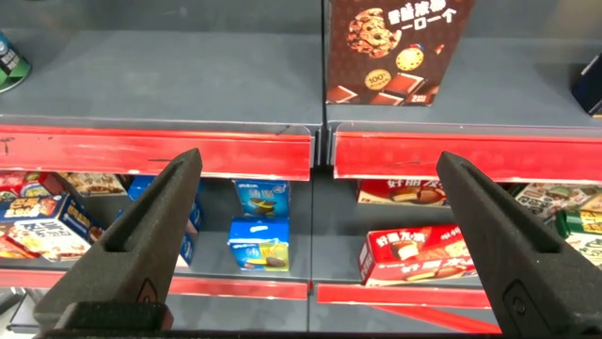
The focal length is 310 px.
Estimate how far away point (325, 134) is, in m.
0.261
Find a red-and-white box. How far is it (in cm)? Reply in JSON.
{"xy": [406, 254], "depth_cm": 51.9}
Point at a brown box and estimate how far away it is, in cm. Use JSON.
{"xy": [393, 36], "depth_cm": 21.6}
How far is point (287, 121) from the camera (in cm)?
26.0
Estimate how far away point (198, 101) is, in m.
0.276
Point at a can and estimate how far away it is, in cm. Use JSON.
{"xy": [15, 67], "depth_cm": 28.8}
